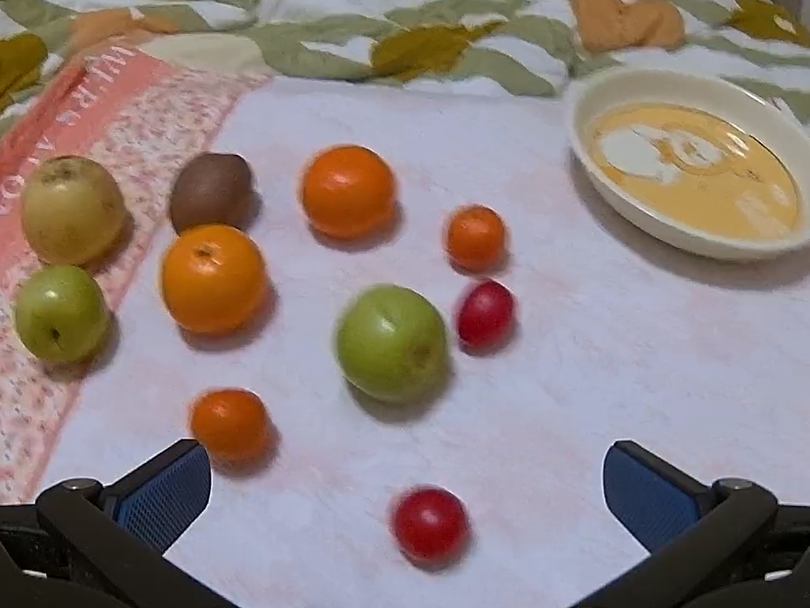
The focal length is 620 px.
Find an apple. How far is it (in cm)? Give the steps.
Position in the image: (391, 345)
Endpoints: (391, 285), (391, 402)
Apparent size = 402 - 285 = 117 px
Physical size ~ 5.3 cm
Distance = focal length * physical size / apparent size = 620 * 5.3 / 117 = 28.1 cm
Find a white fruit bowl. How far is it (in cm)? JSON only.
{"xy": [612, 90], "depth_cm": 43.1}
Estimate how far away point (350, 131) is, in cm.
44.0
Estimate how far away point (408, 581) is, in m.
0.24
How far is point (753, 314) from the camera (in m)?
0.32
